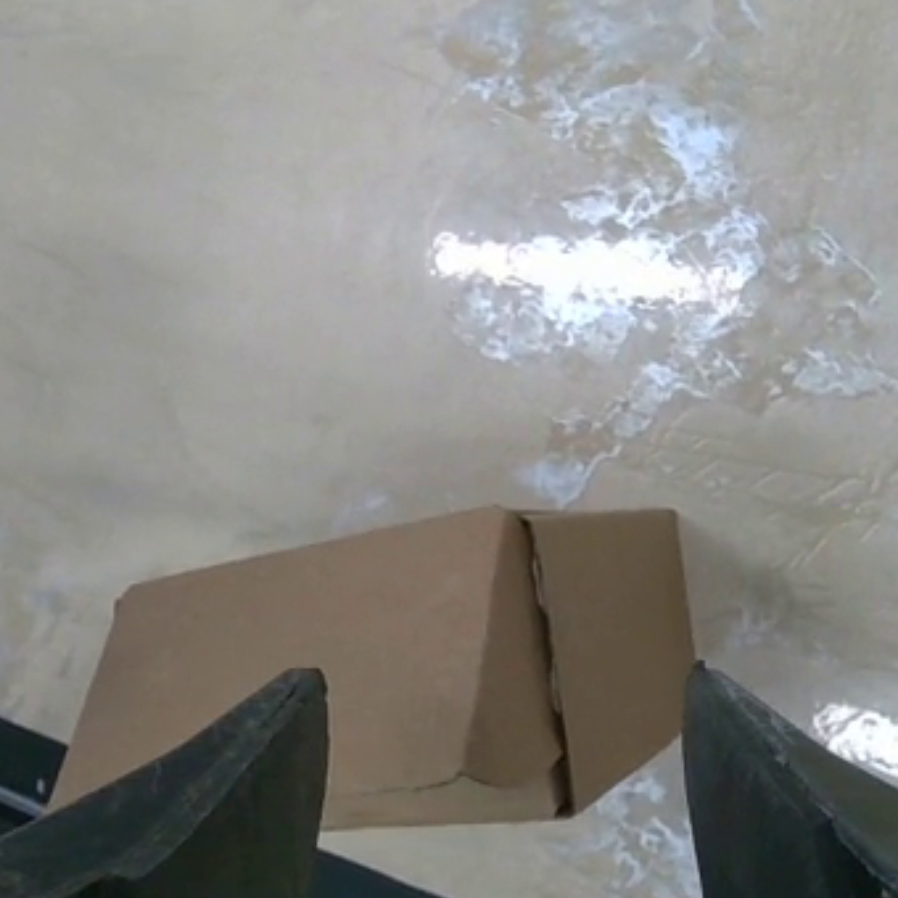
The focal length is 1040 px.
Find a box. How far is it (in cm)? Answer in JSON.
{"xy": [384, 669], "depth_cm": 19.7}
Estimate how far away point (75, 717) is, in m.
0.405
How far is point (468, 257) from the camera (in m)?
0.319
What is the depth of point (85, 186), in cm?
38.4
